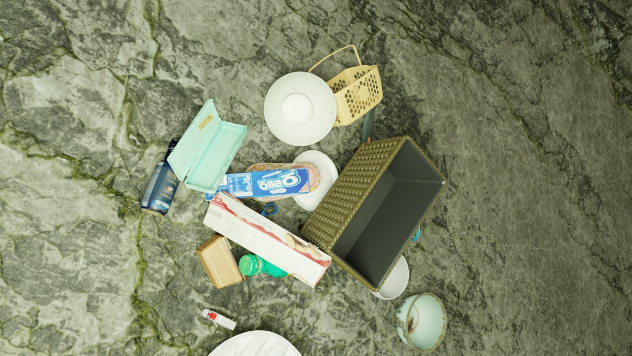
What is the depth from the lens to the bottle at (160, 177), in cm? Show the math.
Edges: (178, 139), (149, 213)
Real size across the view ≈ 16.4 cm
Apparent size = √((178 - 149)² + (213 - 139)²) = 79 px
Focal length ≈ 450 px
Distance = focal length · real size / apparent size = 450 · 16.4 / 79 = 93.4 cm
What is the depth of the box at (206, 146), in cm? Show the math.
Edges: (230, 122), (187, 187)
Real size across the view ≈ 16.4 cm
Apparent size = √((230 - 187)² + (187 - 122)²) = 78 px
Distance = focal length · real size / apparent size = 450 · 16.4 / 78 = 94.6 cm
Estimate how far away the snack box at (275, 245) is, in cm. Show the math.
Edges: (209, 204), (324, 273)
Real size across the view ≈ 27.9 cm
Apparent size = √((324 - 209)² + (273 - 204)²) = 134 px
Distance = focal length · real size / apparent size = 450 · 27.9 / 134 = 93.7 cm
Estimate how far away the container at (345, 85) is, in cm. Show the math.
Edges: (334, 51), (363, 115)
Real size across the view ≈ 18.2 cm
Apparent size = √((363 - 334)² + (115 - 51)²) = 70 px
Distance = focal length · real size / apparent size = 450 · 18.2 / 70 = 117.0 cm
